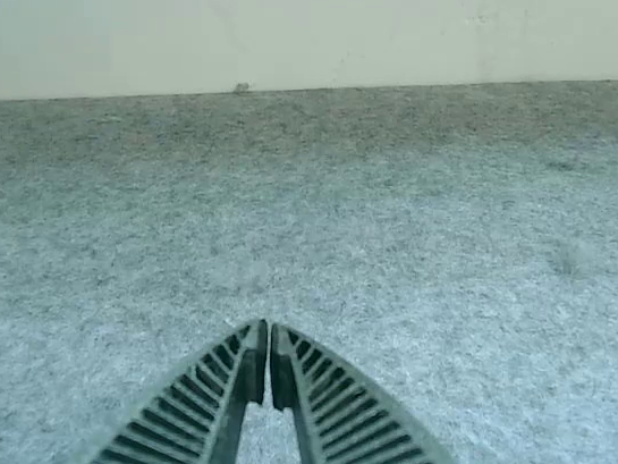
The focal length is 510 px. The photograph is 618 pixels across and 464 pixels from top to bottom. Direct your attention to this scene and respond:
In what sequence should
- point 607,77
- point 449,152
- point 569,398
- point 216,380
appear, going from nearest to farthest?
point 216,380 → point 569,398 → point 449,152 → point 607,77

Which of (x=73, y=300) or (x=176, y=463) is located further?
(x=73, y=300)

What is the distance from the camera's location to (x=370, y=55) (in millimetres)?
411

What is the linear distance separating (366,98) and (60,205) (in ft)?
0.787

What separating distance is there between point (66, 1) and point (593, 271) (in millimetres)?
385

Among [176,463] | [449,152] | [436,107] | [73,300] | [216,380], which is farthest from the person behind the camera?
[436,107]

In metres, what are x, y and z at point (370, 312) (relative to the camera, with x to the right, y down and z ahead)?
(0.030, 0.039, 0.248)

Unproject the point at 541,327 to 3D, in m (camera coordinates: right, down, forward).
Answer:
(0.109, 0.045, 0.242)

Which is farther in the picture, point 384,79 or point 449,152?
point 384,79

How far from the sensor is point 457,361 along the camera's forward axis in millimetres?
227

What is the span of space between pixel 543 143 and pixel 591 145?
0.033 meters

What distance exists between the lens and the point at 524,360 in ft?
0.749

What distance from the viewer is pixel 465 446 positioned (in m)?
0.198

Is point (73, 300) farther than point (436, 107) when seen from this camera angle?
No

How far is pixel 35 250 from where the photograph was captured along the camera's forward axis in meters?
0.279

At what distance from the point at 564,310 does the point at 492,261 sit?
0.042m

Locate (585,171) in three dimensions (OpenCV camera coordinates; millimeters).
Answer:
(182, -39, 338)

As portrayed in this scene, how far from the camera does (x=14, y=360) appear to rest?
0.226m

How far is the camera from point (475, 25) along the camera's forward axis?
0.402 m

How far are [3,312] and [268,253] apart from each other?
0.131m

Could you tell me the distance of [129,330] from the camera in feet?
0.781

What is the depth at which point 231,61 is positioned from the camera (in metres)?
0.405

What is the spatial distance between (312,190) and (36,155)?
191 millimetres
